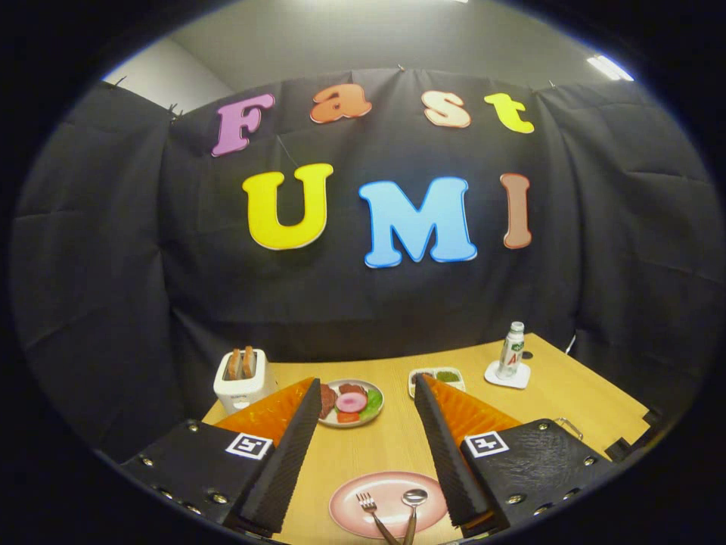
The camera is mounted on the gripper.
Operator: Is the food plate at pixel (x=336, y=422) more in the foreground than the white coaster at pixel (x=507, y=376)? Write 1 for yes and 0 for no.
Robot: 1
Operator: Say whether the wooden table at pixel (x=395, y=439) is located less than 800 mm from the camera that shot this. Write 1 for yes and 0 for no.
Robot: 1
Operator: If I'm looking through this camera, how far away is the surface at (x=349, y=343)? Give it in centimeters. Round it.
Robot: around 79 cm
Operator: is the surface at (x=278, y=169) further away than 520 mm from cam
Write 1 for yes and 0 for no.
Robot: 1
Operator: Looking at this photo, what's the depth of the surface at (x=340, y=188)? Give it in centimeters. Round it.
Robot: around 69 cm
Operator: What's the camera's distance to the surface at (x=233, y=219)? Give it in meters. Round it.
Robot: around 0.70 m
